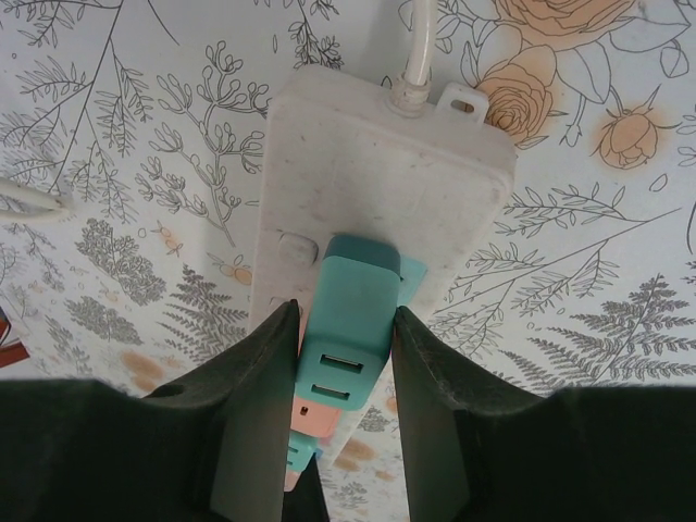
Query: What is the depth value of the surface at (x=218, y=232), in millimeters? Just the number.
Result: 219
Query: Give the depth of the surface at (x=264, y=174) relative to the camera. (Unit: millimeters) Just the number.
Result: 144
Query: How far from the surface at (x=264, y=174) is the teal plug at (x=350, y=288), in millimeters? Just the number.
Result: 49
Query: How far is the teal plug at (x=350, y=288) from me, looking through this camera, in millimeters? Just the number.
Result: 135
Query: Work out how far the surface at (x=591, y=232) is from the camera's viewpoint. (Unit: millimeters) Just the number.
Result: 162
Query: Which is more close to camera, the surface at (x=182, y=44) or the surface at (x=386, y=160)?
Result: surface at (x=386, y=160)
